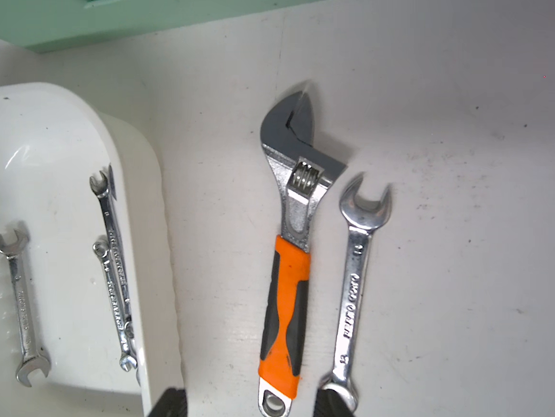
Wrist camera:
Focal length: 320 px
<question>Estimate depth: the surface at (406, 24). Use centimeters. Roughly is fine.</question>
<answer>Around 19 centimeters.</answer>
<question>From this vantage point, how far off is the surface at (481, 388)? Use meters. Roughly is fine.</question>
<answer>Roughly 0.21 meters.</answer>
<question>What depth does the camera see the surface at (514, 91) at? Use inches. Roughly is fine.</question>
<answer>Somewhere near 7 inches.</answer>
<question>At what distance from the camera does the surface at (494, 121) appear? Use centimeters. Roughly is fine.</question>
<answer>Around 19 centimeters.</answer>
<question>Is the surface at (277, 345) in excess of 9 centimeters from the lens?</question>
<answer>Yes</answer>
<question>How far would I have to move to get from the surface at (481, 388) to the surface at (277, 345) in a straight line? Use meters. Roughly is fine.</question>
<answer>roughly 0.13 meters</answer>
